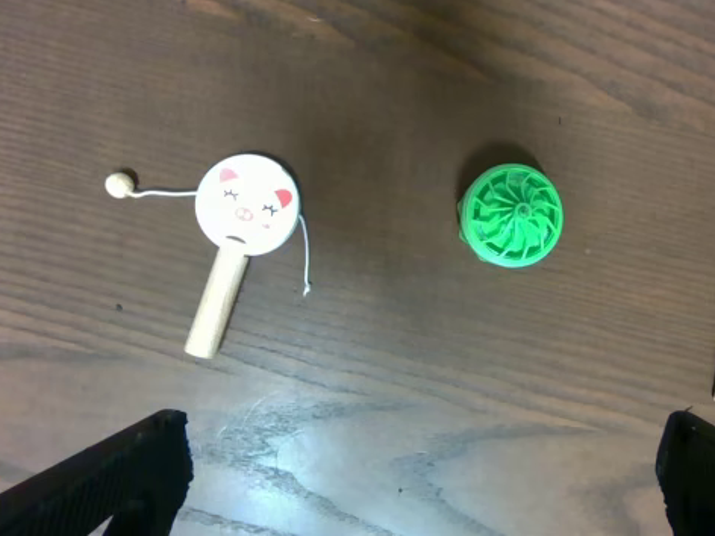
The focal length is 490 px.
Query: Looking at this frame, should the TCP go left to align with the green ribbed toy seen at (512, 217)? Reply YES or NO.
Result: NO
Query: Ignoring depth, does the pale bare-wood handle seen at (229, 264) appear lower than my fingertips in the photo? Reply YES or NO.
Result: NO
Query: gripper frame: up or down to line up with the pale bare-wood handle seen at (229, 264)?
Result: Down
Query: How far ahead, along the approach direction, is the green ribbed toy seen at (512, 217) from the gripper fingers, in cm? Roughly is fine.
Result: 16 cm
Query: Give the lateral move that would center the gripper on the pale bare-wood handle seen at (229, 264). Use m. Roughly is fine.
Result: Left: 0.09 m
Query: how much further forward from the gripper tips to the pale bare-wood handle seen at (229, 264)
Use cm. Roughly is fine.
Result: 14 cm
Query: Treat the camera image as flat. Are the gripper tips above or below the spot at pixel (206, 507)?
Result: Above
